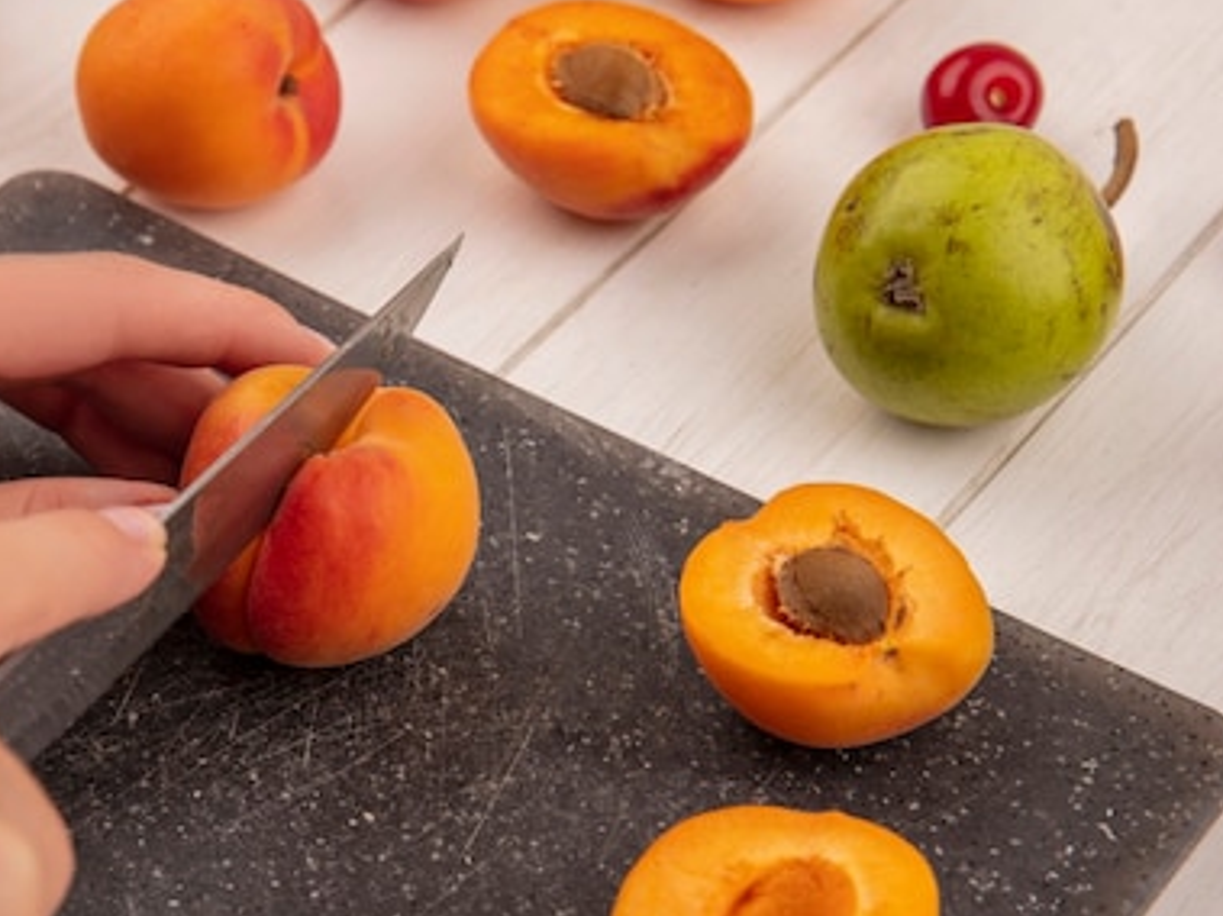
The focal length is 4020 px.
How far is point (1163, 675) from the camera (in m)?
0.678
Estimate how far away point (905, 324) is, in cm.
69.0
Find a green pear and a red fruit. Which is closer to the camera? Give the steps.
Green pear: at (969, 275), depth: about 68.4 cm
Red fruit: at (982, 88), depth: about 75.3 cm
Comparison: 68.4 < 75.3
Closer: green pear
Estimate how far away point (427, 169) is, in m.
0.765
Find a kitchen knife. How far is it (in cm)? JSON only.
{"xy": [204, 530], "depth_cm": 62.3}
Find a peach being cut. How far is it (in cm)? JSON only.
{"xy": [343, 530], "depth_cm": 63.9}
